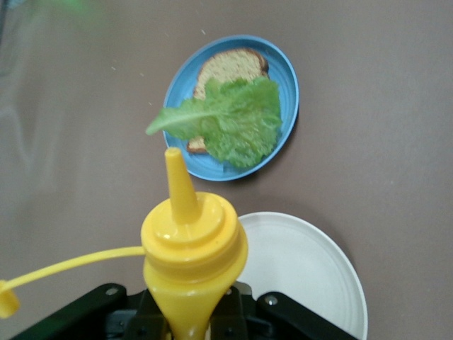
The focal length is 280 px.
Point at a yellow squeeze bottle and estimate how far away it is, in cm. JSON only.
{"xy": [192, 241], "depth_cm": 9.7}
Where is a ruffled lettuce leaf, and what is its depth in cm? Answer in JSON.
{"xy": [226, 120], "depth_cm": 33.8}
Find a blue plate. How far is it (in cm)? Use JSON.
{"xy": [283, 71], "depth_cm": 34.6}
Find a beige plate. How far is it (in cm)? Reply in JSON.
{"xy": [304, 269], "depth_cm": 30.6}
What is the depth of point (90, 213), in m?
0.474
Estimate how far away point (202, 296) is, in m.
0.101
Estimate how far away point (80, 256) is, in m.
0.469
